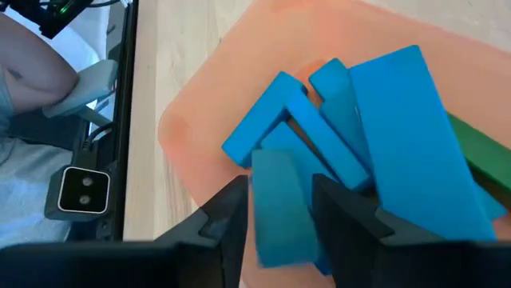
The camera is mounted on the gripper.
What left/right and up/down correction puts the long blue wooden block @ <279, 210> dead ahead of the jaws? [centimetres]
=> left by 0.1 and down by 0.5
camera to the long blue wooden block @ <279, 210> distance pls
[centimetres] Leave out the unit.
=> 10.4
